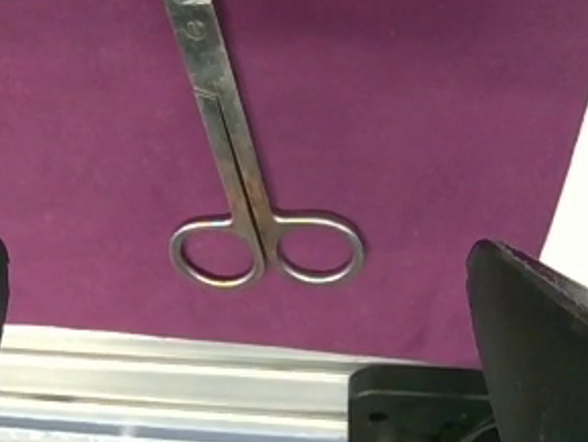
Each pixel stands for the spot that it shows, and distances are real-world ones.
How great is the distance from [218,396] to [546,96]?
16.0 centimetres

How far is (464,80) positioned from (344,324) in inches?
3.67

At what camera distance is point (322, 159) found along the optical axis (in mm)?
195

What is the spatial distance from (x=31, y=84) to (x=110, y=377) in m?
0.129

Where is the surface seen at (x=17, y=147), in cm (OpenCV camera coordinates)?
(-7.1, -1.9, 20.0)

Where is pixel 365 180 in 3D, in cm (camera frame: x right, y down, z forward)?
(1.7, -1.0, 19.9)

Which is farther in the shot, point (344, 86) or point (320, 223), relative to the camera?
point (320, 223)

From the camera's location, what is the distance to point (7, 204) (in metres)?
0.216

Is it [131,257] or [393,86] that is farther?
[131,257]

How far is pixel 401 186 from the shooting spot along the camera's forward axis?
20.0cm

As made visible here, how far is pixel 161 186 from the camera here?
0.206 m

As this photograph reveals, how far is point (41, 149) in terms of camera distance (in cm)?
20.0

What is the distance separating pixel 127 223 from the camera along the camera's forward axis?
217mm

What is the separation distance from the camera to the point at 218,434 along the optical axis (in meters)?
0.300

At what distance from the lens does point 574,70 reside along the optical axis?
6.76 inches

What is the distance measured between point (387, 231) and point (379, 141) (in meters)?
0.031

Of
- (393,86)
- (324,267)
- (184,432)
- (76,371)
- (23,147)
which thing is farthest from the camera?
(184,432)

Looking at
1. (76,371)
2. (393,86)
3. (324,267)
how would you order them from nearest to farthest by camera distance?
(393,86)
(324,267)
(76,371)

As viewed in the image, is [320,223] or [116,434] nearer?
[320,223]

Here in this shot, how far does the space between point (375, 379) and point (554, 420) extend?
152mm

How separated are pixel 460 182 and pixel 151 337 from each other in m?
0.114

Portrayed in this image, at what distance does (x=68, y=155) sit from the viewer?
0.200 m

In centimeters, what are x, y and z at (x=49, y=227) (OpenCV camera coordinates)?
(-6.9, 0.2, 22.1)
